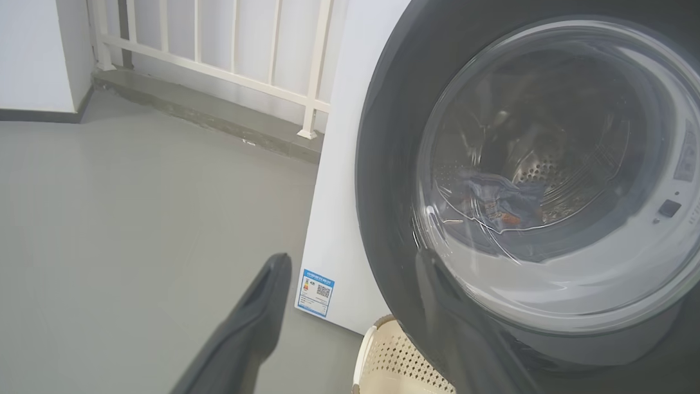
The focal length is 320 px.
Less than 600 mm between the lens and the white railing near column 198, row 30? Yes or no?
no
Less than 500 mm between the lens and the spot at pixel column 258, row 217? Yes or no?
no
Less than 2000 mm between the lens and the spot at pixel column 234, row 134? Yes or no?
yes
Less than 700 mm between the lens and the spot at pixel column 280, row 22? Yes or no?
no
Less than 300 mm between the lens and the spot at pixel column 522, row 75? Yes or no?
no
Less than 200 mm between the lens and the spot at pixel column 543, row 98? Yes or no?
no
